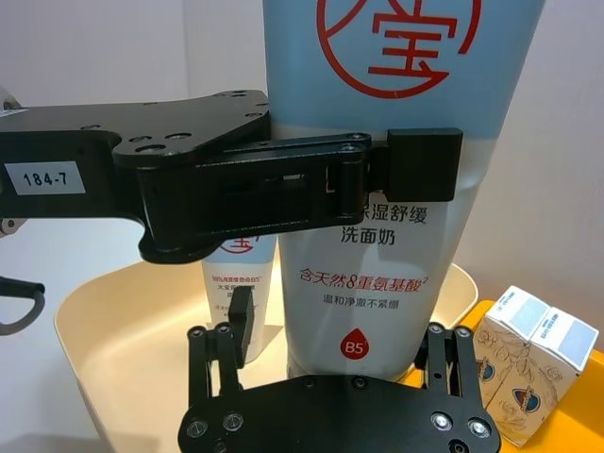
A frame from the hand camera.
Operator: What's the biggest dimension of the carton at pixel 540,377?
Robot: The span of the carton at pixel 540,377 along its longest direction is 113 mm.
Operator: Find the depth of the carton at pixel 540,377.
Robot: The scene depth at the carton at pixel 540,377 is 274 mm.
